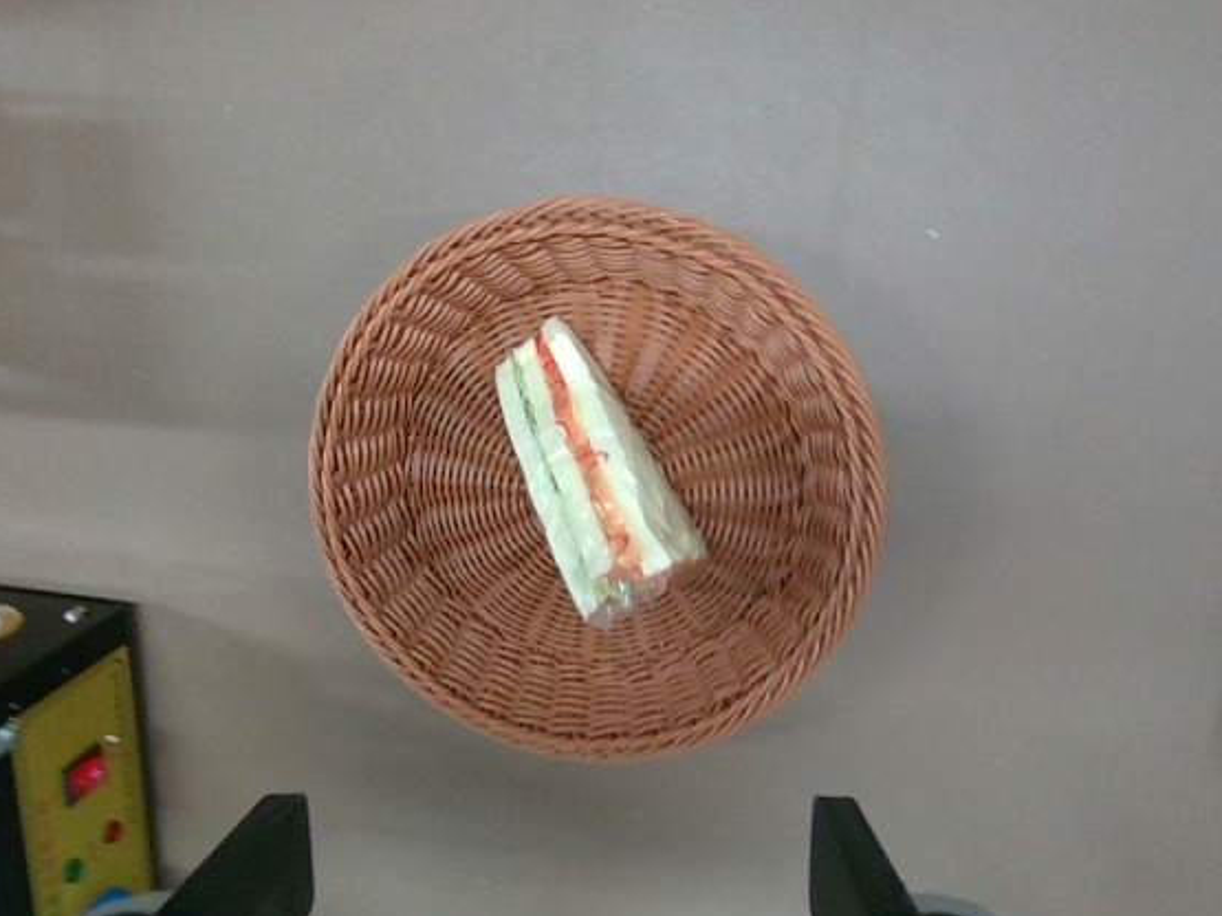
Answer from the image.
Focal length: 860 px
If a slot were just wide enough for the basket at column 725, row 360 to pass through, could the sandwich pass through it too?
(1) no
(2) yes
2
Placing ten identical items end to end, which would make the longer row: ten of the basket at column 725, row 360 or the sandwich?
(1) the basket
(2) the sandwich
1
